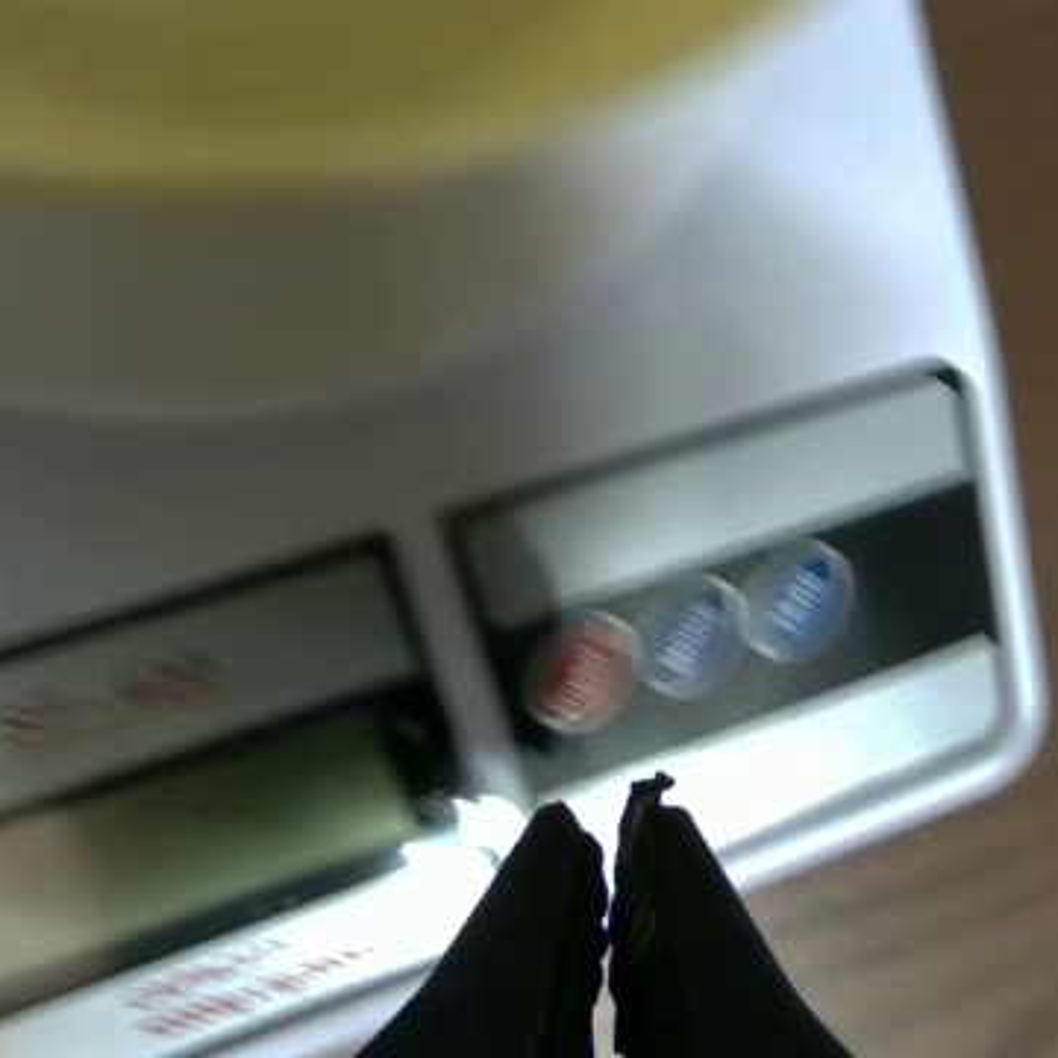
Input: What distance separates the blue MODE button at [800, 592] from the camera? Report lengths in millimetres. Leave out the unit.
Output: 121
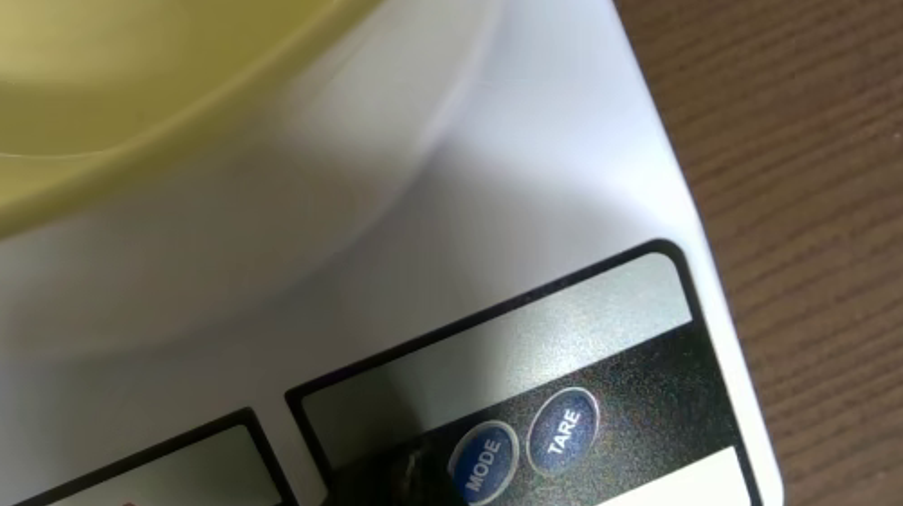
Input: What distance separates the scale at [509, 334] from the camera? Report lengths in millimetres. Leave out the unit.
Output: 94
